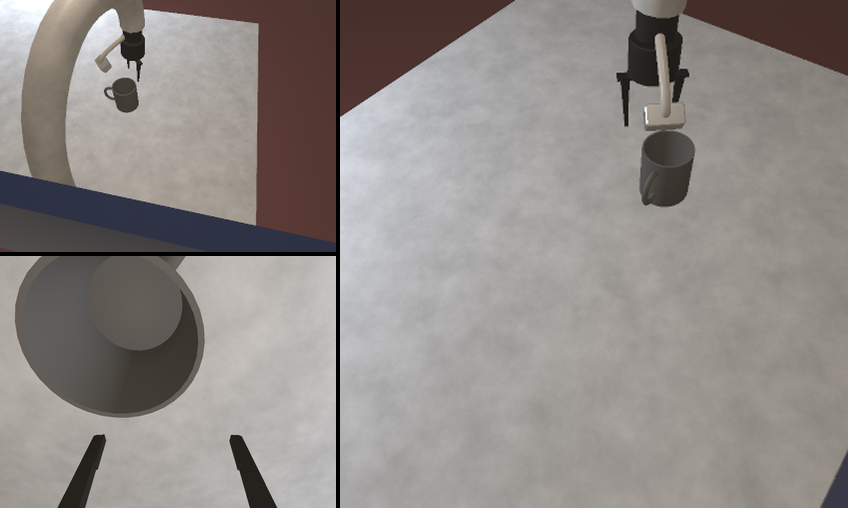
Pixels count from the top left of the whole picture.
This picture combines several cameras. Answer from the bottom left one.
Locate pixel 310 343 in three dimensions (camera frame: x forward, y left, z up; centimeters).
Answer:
(20.0, -13.6, 3.6)

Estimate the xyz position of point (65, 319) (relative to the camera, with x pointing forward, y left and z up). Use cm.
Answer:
(13.4, 6.5, 4.0)

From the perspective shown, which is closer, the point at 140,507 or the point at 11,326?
the point at 11,326

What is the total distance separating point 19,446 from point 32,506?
0.138 metres

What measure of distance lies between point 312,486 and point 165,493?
0.225 m

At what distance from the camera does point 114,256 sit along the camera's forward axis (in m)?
0.157

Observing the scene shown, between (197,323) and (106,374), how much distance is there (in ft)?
0.270

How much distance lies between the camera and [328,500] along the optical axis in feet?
1.121

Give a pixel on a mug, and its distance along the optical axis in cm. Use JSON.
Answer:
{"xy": [111, 331], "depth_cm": 18.6}

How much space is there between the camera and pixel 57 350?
0.397ft

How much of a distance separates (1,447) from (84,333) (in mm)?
215

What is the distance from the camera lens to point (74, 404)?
0.113m

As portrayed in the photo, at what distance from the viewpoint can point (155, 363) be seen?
16.3 centimetres

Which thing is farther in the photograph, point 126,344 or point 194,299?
point 126,344

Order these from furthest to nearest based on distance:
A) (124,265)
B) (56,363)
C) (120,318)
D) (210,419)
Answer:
(210,419) > (120,318) > (124,265) > (56,363)

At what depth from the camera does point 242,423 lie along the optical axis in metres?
0.251

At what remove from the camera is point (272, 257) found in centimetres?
16.3

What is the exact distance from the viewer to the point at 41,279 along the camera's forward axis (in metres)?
0.087
